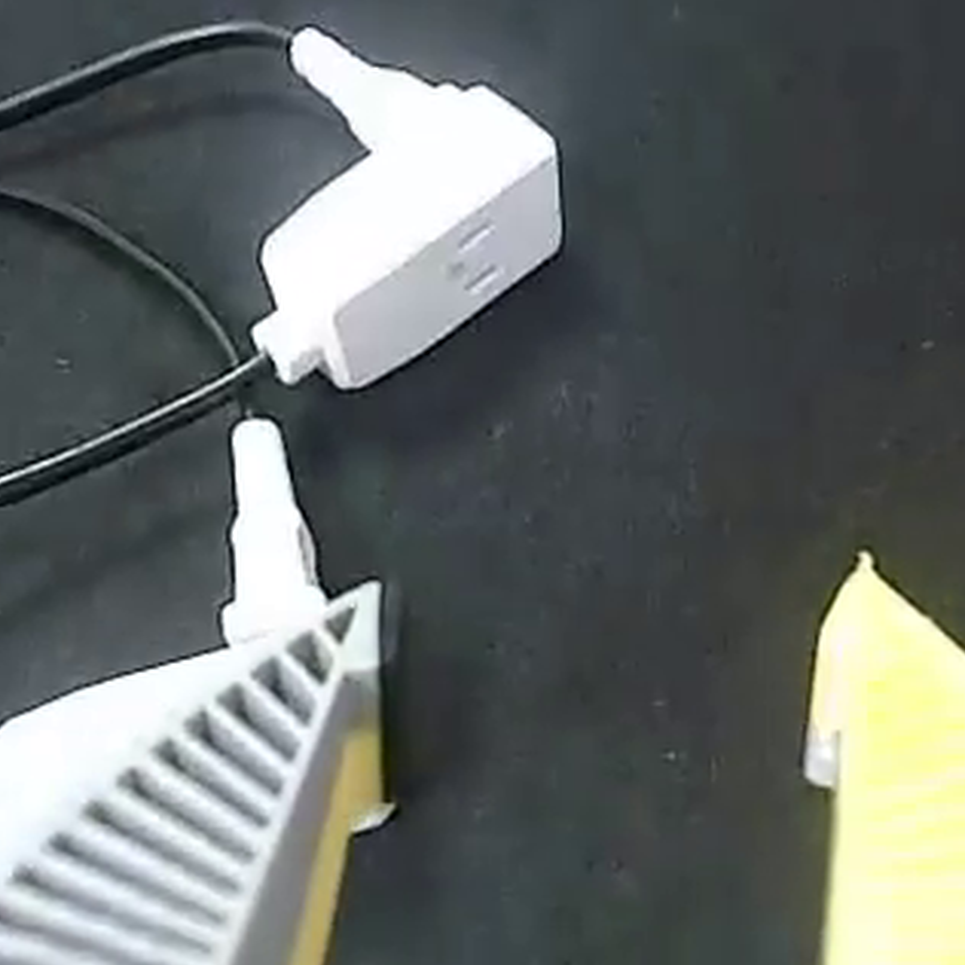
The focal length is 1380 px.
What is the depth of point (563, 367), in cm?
24.0
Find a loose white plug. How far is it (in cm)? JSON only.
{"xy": [267, 532], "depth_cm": 20.8}
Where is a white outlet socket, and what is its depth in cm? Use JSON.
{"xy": [426, 236], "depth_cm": 22.4}
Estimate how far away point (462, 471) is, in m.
0.232
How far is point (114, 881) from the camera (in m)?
0.089
